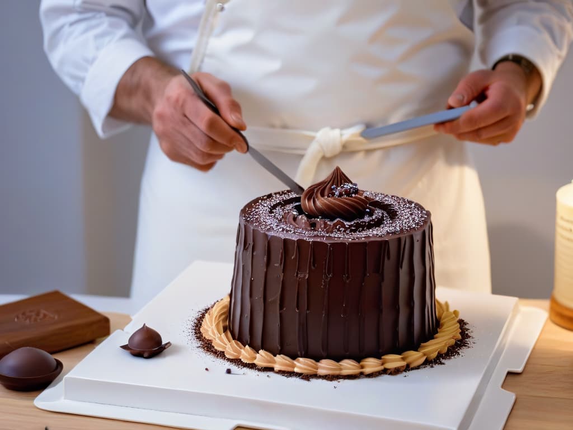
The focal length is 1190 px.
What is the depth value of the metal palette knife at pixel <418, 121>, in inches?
Approx. 52.0 inches.
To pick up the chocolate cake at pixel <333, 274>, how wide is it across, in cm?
Approx. 19.0 centimetres.
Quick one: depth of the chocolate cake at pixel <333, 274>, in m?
Approx. 1.090 metres.
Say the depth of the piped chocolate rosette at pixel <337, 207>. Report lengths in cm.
Approx. 113.5 centimetres.
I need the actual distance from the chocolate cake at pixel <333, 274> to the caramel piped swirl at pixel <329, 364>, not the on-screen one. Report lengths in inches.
Approx. 3.3 inches.
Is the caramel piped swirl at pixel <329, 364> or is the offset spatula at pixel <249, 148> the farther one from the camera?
The offset spatula.
